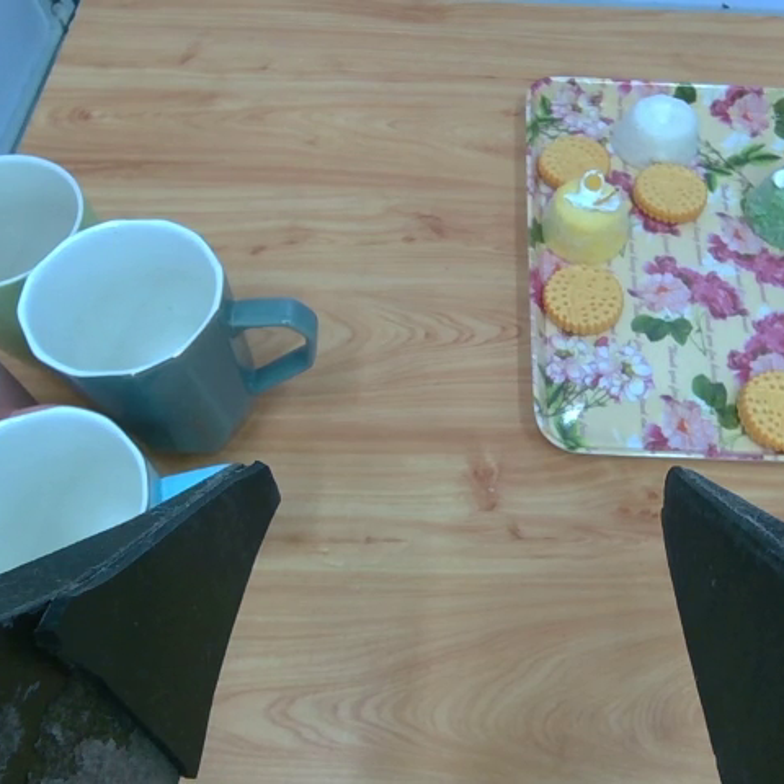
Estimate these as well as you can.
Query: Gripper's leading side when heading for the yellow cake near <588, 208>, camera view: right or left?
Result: Right
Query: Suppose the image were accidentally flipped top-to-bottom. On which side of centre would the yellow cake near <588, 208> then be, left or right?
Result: Right
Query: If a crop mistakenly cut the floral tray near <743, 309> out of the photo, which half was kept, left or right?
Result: Left
